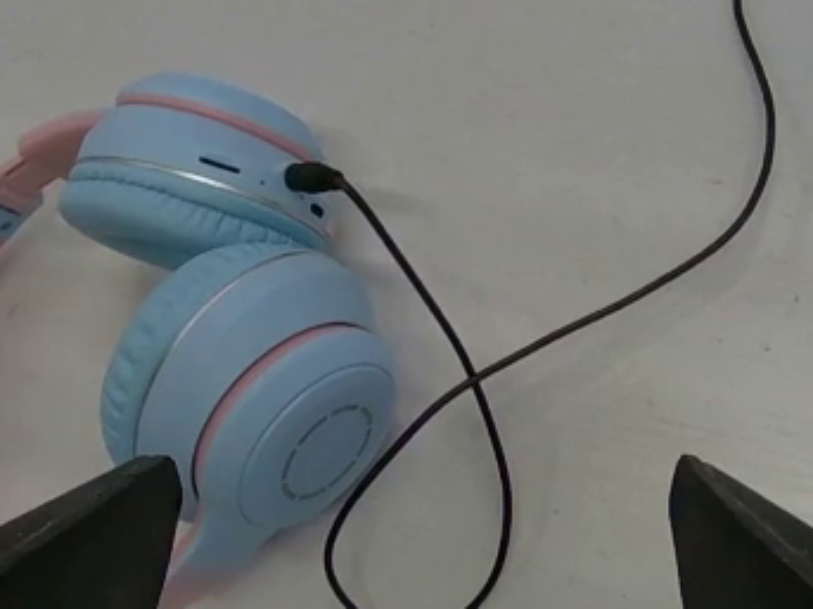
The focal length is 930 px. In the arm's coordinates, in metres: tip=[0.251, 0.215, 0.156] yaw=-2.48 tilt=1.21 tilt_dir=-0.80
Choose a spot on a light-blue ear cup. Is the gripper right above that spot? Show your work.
Light-blue ear cup: at (178, 171)
Spot straight below the gripper: (576, 574)
Offset right in the picture: about -0.094 m
Offset up in the picture: about 0.105 m
Picture right, in the arm's axes = (cos(yaw), sin(yaw)) = (cos(-2.48), sin(-2.48)) = (-0.789, -0.614)
Picture up, in the arm's axes = (-sin(yaw), cos(yaw)) = (0.614, -0.789)
Move = offset right * picture right + offset up * picture up = -0.094 * (-0.789, -0.614) + 0.105 * (0.614, -0.789) = (0.139, -0.025) m
Goal = tip + move = (0.251, 0.215) + (0.139, -0.025) = (0.390, 0.190) m
Distance to move = sqrt(0.139^2 + (-0.025)^2) = 0.141 m
Lined up (within 0.02 m)? 0.141 >= 0.02, so no
